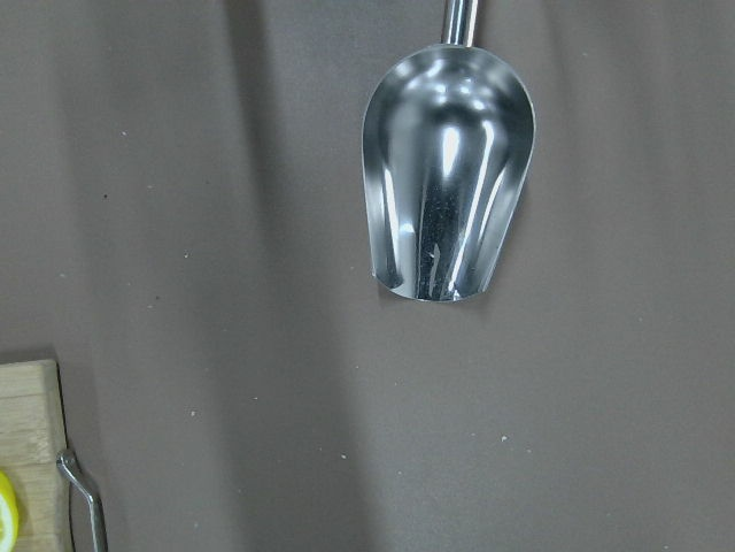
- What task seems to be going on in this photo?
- No action is clearly under way; a metal scoop is just lying on the surface, perhaps ready to be picked up.
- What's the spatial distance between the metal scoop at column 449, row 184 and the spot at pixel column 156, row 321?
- about 20.7 centimetres
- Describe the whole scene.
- A shiny metal scoop lies on a grey-brown surface dotted with small specks, its handle running off the top edge. At the lower left, part of a light wooden object with a metal handle is visible, with a bit of something yellow and rounded on it. The rest of the surface is mostly empty.
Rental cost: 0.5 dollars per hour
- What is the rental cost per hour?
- The rental cost is 0.5 dollars per hour.
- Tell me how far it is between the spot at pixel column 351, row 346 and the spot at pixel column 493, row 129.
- about 15.7 centimetres
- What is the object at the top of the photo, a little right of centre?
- It is a shiny metal scoop.
